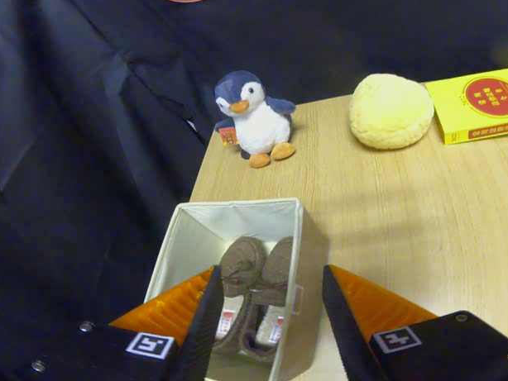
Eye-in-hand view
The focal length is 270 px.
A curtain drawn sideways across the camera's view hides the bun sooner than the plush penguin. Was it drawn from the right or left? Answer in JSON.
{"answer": "right"}
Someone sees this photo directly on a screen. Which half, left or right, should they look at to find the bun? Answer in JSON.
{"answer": "right"}
